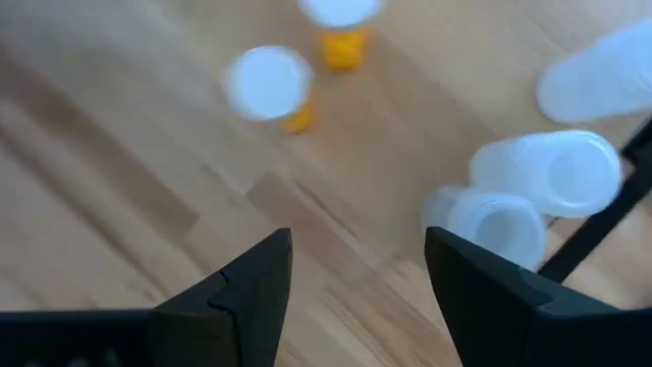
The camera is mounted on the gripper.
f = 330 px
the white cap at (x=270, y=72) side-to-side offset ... 0.03 m to the left.
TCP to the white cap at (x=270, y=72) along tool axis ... 0.03 m.
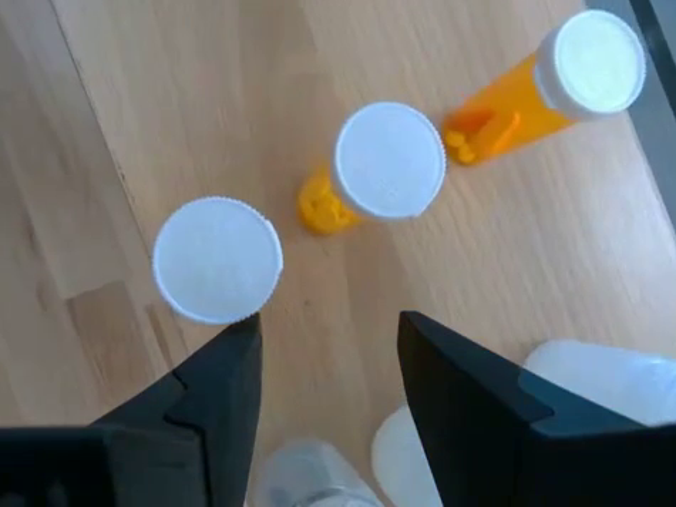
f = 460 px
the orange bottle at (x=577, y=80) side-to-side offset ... 0.06 m to the right.
